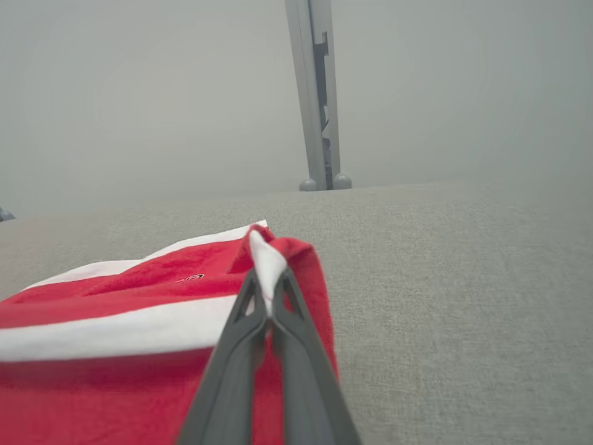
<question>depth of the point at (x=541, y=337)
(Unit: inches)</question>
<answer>7.4</answer>
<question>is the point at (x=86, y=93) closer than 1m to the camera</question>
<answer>yes</answer>
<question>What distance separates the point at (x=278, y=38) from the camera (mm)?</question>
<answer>545</answer>
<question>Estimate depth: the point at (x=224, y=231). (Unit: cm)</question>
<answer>33.0</answer>
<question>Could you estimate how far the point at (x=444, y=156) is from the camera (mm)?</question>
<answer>636</answer>
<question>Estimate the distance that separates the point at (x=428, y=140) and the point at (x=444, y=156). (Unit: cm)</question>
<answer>4.7</answer>
